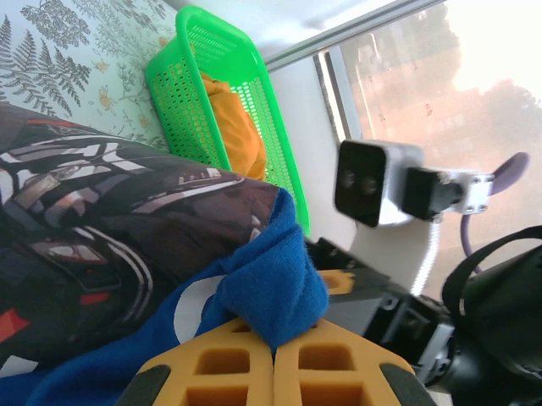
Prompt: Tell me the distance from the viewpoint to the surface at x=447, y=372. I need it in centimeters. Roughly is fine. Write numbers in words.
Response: Eighteen centimetres

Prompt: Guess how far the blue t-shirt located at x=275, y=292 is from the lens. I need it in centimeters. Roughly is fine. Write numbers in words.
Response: Eight centimetres

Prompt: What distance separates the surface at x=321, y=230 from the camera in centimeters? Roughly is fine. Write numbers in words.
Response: Eighty-seven centimetres

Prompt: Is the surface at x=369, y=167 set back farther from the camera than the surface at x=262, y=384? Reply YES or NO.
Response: YES

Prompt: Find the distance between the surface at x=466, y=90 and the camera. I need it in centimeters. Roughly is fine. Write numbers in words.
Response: Seventy-one centimetres

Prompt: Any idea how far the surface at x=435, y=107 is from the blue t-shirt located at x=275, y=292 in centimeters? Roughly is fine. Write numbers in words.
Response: Seventy-nine centimetres

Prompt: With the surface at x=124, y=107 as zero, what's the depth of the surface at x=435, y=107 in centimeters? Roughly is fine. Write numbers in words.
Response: Thirty-three centimetres

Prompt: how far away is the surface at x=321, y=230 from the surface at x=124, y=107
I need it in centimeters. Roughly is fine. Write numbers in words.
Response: Sixty centimetres

